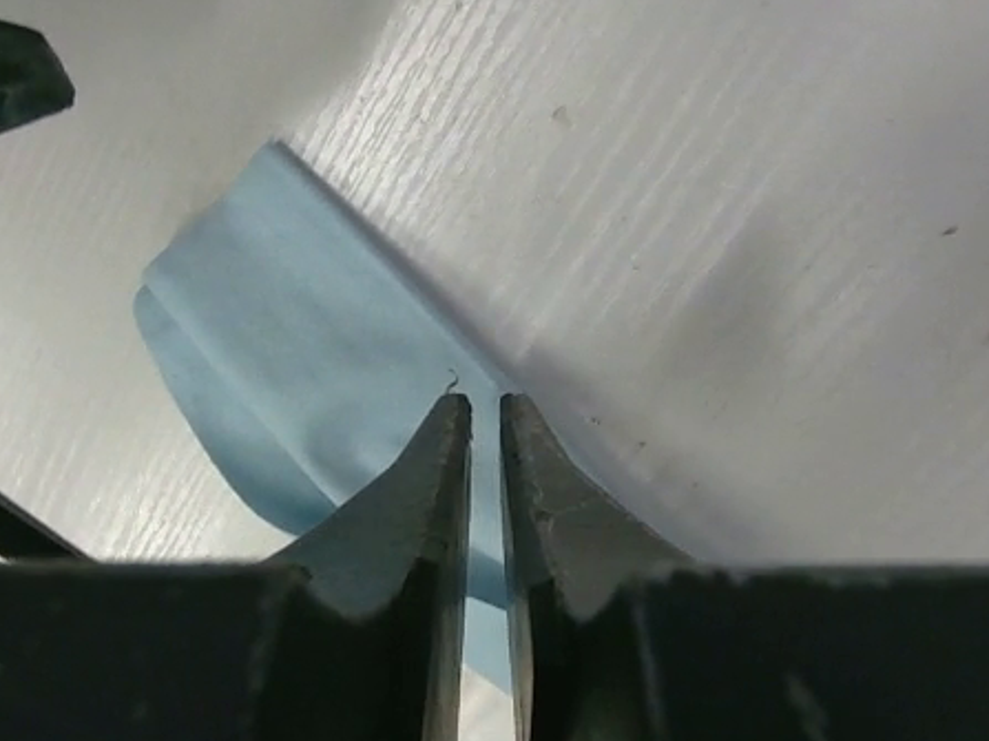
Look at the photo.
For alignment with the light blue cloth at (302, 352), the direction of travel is left.
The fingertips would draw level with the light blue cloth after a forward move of 2.6 cm.
